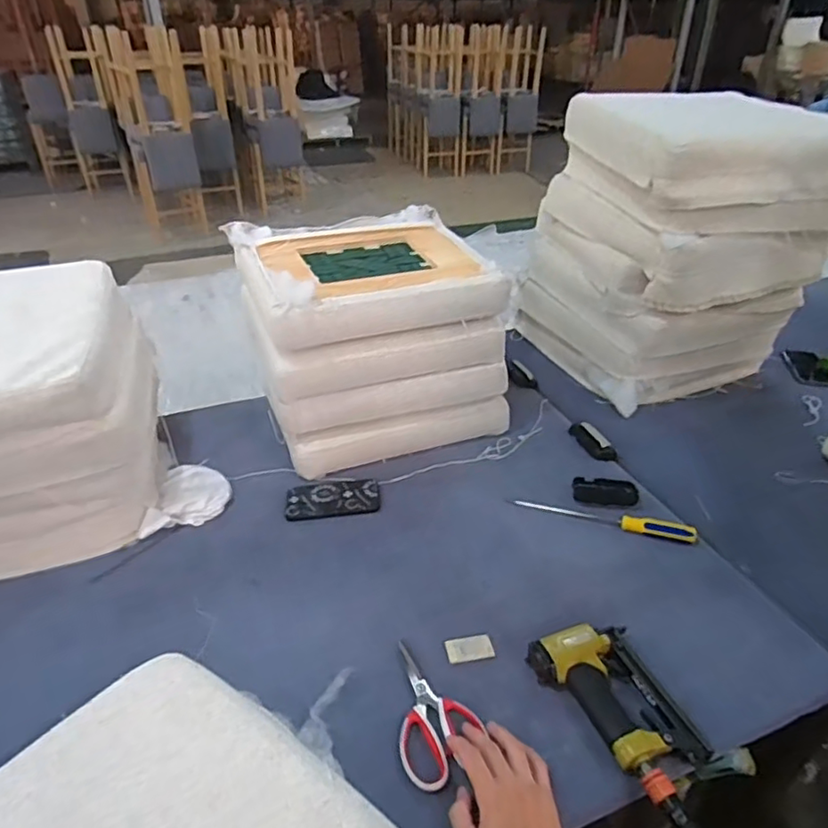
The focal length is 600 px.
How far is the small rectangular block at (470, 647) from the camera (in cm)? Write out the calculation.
Edges: (446, 653), (492, 645)
True size ≈ 6.4 cm
Size in the image = √((492 − 446)² + (653 − 645)²) = 47 px
Depth = focal length × true size / size in the image = 600 × 6.4 / 47 = 81.7 cm
